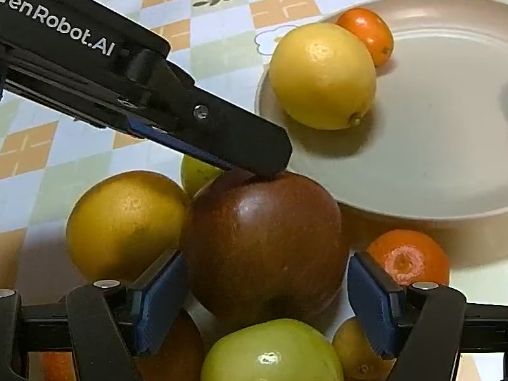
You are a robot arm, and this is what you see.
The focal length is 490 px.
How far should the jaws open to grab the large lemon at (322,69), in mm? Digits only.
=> 56
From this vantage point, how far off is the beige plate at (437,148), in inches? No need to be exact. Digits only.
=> 9
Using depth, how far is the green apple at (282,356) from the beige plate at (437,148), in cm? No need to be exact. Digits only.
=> 15
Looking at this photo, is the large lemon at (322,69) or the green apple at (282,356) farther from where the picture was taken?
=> large lemon
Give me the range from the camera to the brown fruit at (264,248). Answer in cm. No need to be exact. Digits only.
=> 14
